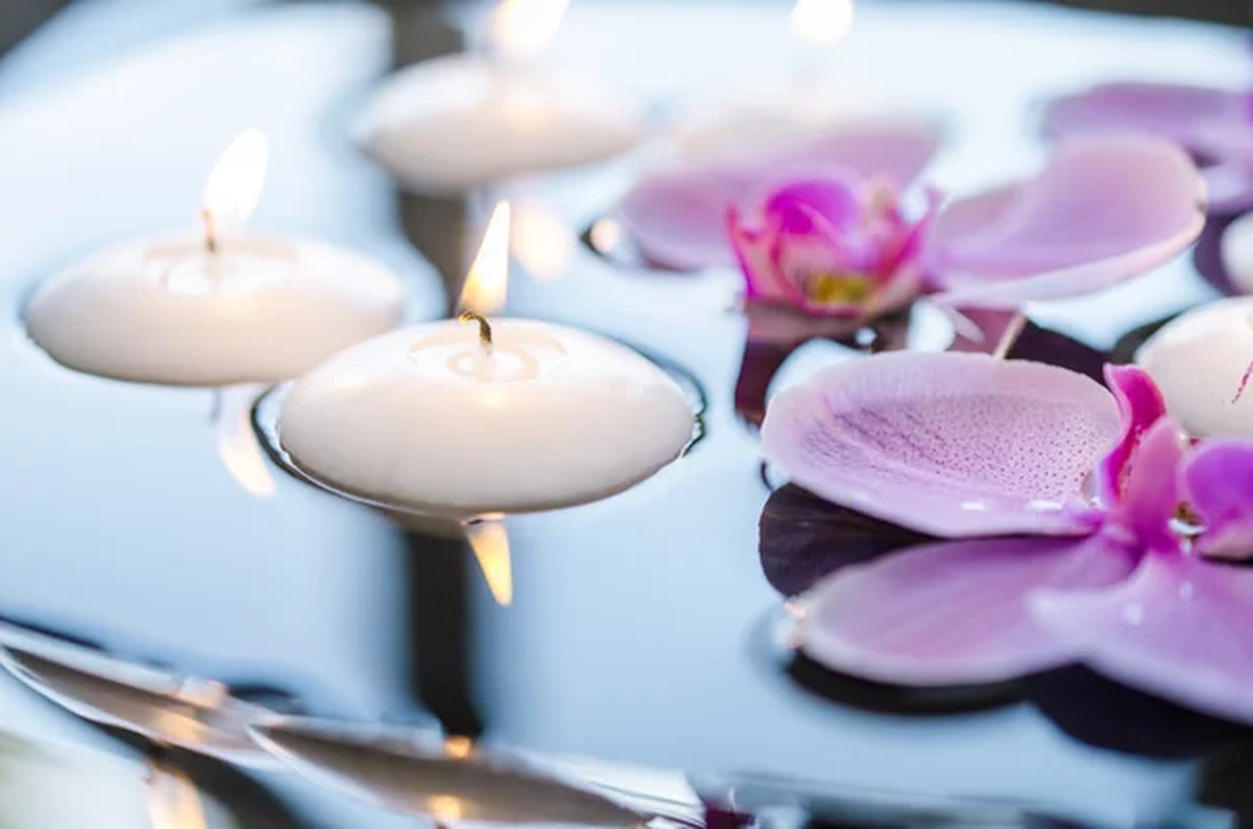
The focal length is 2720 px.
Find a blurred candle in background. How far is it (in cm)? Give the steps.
Position in the image: (216, 297)
Endpoints: (28, 318), (395, 276)
Span in pixels = √((395 − 28)² + (318 − 276)²) = 369 px
Actual span ≈ 4.5 cm
Distance from the camera = focal length × actual span / span in pixels = 2720 × 4.5 / 369 = 33.2 cm
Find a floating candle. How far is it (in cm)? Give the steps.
Position in the image: (483, 410)
Endpoints: (278, 418), (688, 406)
Span in pixels = √((688 − 278)² + (418 − 406)²) = 410 px
Actual span ≈ 4.6 cm
Distance from the camera = focal length × actual span / span in pixels = 2720 × 4.6 / 410 = 30.5 cm
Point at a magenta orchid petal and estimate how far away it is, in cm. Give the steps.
Position in the image: (947, 441)
Endpoints: (763, 429), (1105, 449)
Span in pixels = √((1105 − 763)² + (449 − 429)²) = 343 px
Actual span ≈ 3.8 cm
Distance from the camera = focal length × actual span / span in pixels = 2720 × 3.8 / 343 = 30.1 cm
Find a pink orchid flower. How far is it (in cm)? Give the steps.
Position in the image: (903, 253)
Endpoints: (627, 224), (1203, 220)
Span in pixels = √((1203 − 627)² + (224 − 220)²) = 576 px
Actual span ≈ 7.5 cm
Distance from the camera = focal length × actual span / span in pixels = 2720 × 7.5 / 576 = 35.4 cm
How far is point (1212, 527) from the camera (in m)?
0.281
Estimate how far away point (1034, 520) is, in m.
0.286
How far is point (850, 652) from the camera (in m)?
0.271
